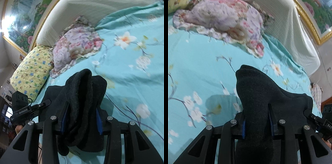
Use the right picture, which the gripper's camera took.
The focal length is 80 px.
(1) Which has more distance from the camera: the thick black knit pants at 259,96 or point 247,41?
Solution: point 247,41
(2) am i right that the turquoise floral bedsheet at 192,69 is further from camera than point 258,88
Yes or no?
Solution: Yes.
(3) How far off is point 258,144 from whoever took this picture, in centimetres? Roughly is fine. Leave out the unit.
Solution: 7
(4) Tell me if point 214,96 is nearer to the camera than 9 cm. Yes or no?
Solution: No.
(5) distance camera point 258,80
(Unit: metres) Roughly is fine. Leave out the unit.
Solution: 0.11
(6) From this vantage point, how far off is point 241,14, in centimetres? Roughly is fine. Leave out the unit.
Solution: 27
